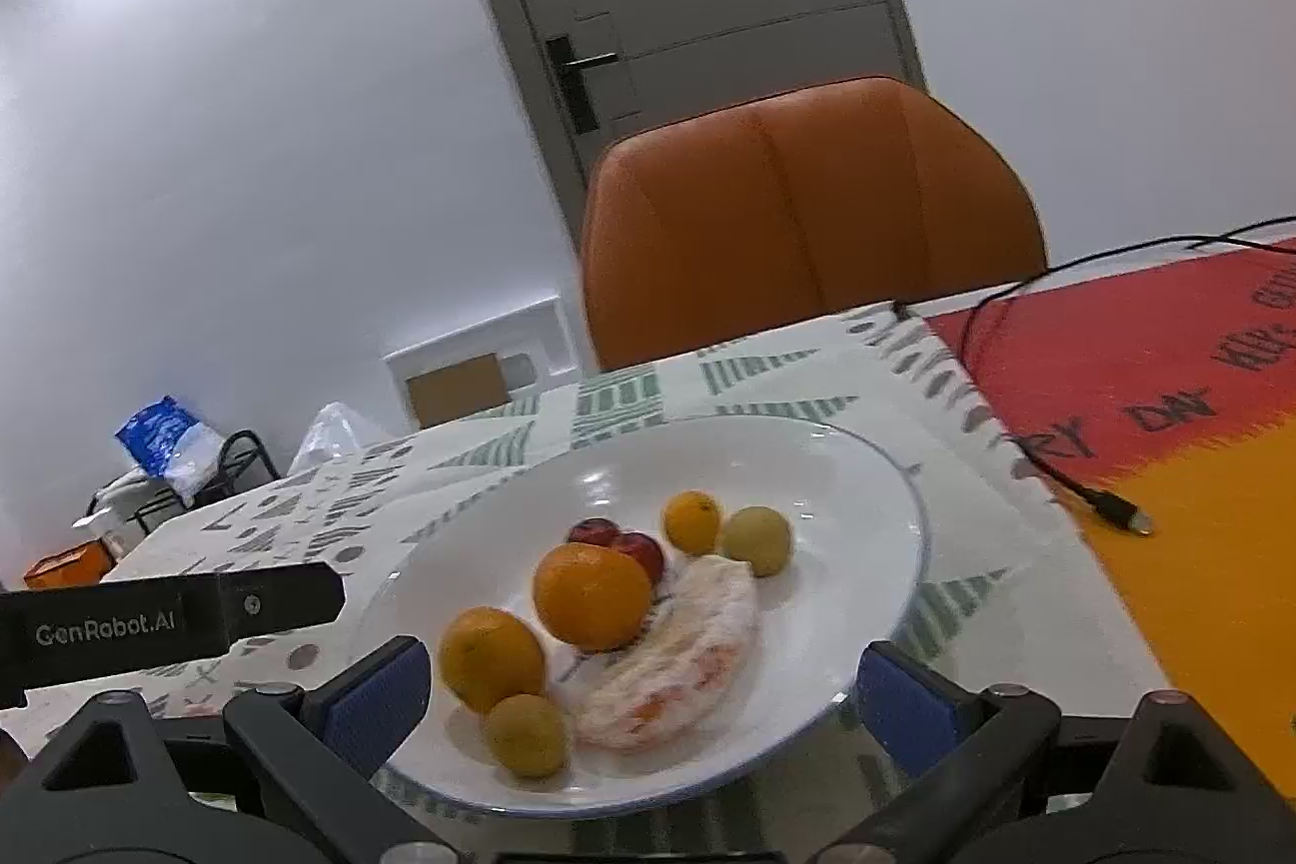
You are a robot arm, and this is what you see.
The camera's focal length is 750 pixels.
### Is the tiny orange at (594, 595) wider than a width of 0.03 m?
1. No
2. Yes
2

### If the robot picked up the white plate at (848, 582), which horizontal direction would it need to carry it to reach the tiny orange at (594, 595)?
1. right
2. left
2

